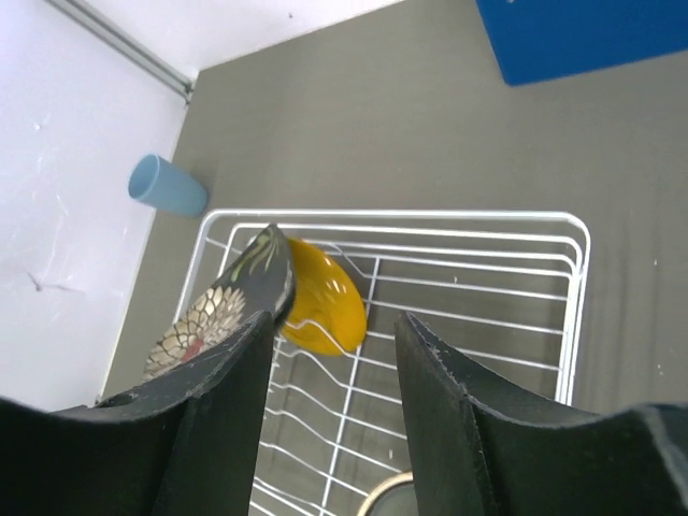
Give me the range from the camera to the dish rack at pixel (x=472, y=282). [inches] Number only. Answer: 16.6
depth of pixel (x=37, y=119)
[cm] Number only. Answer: 69.0
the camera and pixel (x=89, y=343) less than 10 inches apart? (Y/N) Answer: N
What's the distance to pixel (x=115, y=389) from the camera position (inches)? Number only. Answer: 27.3
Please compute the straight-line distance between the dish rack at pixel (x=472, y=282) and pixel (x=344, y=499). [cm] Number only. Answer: 25.8
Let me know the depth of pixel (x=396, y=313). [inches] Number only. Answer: 18.0
